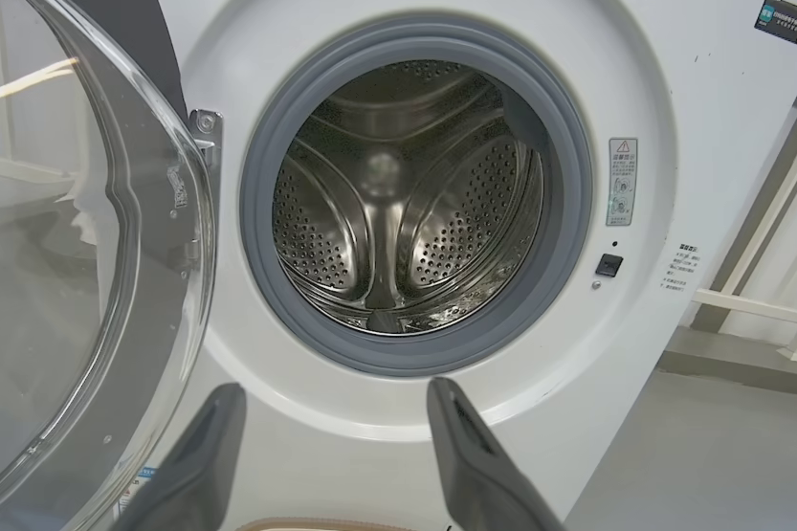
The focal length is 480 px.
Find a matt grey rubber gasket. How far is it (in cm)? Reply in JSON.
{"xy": [437, 36], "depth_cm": 37.1}
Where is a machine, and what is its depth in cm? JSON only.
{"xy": [318, 191], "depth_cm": 72.6}
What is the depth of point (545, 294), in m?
0.481
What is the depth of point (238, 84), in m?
0.380
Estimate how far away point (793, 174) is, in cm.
116.9
